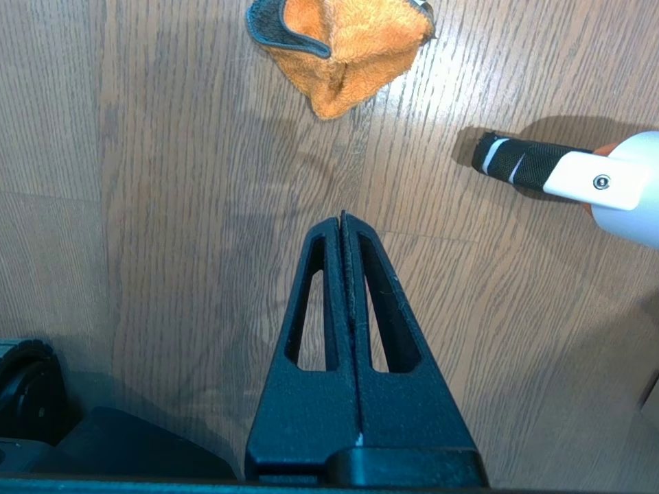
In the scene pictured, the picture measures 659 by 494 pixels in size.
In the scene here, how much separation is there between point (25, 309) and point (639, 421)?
731 millimetres

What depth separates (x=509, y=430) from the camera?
544 mm

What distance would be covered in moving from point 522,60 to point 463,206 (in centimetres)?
13.8

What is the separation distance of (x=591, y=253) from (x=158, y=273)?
45.0 cm

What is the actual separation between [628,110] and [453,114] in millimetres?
161

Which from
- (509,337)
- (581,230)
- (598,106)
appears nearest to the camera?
(598,106)

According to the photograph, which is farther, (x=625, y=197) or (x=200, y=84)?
(x=200, y=84)

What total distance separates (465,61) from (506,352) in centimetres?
31.2

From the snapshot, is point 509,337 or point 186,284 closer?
point 186,284

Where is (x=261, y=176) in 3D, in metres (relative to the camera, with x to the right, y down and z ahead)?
(-0.067, -0.068, 0.420)

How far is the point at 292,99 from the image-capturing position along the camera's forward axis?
39.6 centimetres

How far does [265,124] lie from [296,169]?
0.050 meters

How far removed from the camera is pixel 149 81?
0.386 meters

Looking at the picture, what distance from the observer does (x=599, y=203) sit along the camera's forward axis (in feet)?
1.007

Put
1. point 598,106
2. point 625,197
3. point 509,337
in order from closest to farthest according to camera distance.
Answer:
1. point 625,197
2. point 598,106
3. point 509,337

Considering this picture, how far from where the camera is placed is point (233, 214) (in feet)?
1.419

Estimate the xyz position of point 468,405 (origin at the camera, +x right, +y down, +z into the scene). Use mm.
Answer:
(162, 186, 528)

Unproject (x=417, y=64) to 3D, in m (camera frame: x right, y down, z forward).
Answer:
(0.076, -0.161, 0.392)

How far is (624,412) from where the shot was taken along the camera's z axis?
0.544 m

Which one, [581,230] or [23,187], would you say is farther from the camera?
[581,230]

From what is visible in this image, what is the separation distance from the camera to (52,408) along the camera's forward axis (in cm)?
46.9

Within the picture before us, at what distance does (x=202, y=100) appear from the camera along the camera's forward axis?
39.4 centimetres

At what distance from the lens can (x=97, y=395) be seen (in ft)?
1.665
